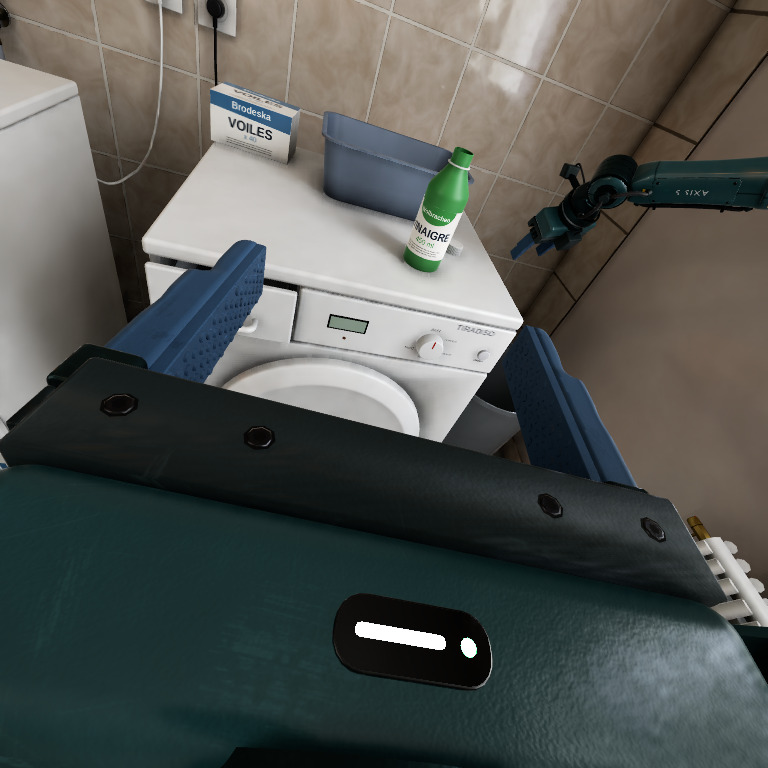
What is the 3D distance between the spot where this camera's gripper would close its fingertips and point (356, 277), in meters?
0.47

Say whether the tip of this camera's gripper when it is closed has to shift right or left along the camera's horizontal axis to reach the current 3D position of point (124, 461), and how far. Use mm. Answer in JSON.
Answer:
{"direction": "left", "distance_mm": 38}

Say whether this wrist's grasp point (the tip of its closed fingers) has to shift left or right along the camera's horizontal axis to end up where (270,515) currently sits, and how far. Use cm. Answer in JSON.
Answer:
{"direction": "left", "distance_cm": 1.9}

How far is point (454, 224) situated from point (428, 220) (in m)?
0.04

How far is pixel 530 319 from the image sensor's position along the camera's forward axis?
62.31 inches

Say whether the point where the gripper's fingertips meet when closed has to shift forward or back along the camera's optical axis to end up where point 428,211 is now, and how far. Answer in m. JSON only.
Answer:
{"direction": "forward", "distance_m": 0.459}

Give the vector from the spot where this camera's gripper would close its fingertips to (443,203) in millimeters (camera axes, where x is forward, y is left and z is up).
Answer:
(442, -88, 249)

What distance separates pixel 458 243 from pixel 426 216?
0.17m

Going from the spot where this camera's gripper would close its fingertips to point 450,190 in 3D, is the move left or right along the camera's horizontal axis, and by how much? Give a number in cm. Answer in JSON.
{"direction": "right", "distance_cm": 9.7}

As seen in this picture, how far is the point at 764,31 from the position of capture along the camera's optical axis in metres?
0.89

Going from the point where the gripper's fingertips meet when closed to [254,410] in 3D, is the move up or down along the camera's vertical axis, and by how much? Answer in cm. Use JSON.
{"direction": "down", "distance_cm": 3.4}

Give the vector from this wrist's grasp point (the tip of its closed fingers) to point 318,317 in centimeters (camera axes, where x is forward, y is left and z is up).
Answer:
(47.1, 11.0, 7.8)

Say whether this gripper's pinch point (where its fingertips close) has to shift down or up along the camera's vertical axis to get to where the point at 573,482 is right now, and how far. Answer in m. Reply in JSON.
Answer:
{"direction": "down", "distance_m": 0.048}

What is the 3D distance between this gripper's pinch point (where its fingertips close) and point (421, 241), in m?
0.54

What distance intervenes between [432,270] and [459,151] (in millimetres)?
184

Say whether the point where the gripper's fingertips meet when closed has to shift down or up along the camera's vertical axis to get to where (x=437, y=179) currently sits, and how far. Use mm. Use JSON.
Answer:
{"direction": "up", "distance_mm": 285}

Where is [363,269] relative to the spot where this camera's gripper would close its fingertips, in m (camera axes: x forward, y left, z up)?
(0.472, 0.037, 0.157)

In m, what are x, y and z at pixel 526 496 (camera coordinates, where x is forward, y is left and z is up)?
(0.067, -0.025, -0.020)

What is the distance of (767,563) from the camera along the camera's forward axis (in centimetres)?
75.1

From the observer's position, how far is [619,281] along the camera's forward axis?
3.894ft
